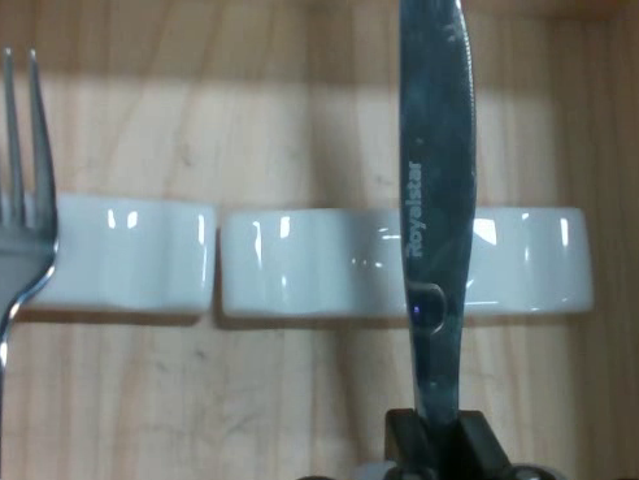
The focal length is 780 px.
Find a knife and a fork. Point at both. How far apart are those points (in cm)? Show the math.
Knife: pixel (434, 195), depth ≈ 16.8 cm
Fork: pixel (3, 260), depth ≈ 22.2 cm
Gap across the image ≈ 11.3 cm
Depth gap = 22.2 - 16.8 = 5.4 cm
Straight-line distance = sqrt(gap across the image^2 + depth gap^2) = sqrt(11.3^2 + 5.4^2) = 12.5 cm
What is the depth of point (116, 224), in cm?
23.1
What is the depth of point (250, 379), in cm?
23.8
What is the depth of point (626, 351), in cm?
25.0
